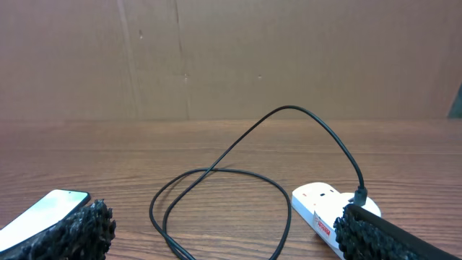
1. What distance lies between the white adapter seen at 323,204 and the tips of the gripper?
[A] 21.8 cm
[B] 41.4 cm
[A]
2. Tell me whether the phone seen at 61,201 sits left of the fingers.
[A] Yes
[B] No
[A]
3. Report the distance the phone seen at 61,201 lies ahead of the fingertips along the gripper's heading.
[A] 20.8 cm
[B] 3.5 cm
[C] 11.4 cm
[D] 6.3 cm
[A]
